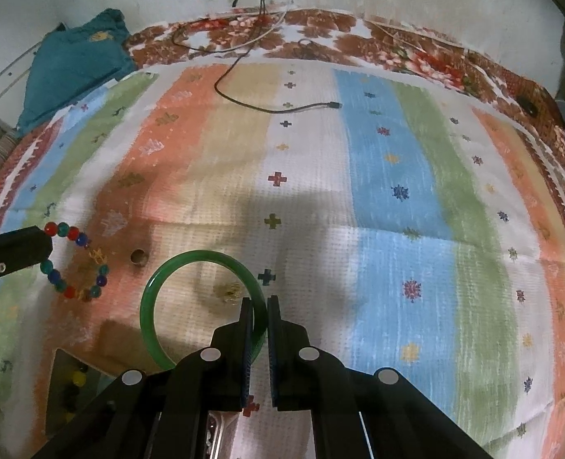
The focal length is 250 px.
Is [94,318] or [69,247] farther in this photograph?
[69,247]

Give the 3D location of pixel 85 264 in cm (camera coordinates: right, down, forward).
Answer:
(-22.3, 3.6, 22.1)

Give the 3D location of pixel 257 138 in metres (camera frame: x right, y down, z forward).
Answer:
(-0.032, -0.121, 0.320)

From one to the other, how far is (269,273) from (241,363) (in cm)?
15.3

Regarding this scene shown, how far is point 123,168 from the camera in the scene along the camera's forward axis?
0.297 meters

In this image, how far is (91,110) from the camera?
1.319ft

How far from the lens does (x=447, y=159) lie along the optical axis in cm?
31.5

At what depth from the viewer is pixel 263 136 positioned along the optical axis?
323mm

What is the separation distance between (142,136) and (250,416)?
0.393 meters

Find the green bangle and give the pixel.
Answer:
(166,281)

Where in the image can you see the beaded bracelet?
[75,264]

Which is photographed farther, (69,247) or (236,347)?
(69,247)

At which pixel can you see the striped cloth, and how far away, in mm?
(388, 174), 288 mm

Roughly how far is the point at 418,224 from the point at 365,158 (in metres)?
0.107

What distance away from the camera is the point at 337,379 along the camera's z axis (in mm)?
64

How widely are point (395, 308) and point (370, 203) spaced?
115mm

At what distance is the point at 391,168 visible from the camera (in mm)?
293

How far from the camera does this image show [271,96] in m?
0.376

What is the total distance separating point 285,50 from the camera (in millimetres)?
502

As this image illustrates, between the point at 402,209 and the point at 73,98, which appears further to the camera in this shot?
the point at 73,98
